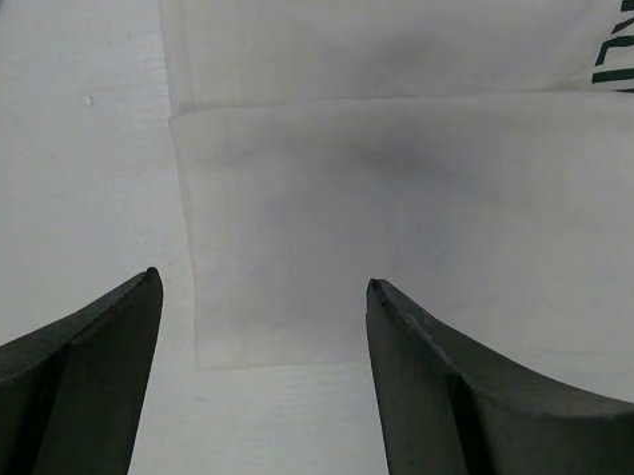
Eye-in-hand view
**What's the z-distance of the spot at pixel (418, 235) from the camera? In m, please.**
0.252

**Let me check the distance from the spot at pixel (287, 380) to the spot at pixel (142, 290). In m, please.**
0.169

**Distance of the spot at pixel (142, 290) from camera < 0.23m?**
yes

**Depth of the spot at pixel (150, 331) from the viewer? In m, please.**
0.136

**Where along the depth axis is the spot at pixel (272, 260), counting from the camera? In m, please.**
0.260

**What's the distance from my viewpoint to the spot at pixel (287, 380)? In m, please.**
0.281

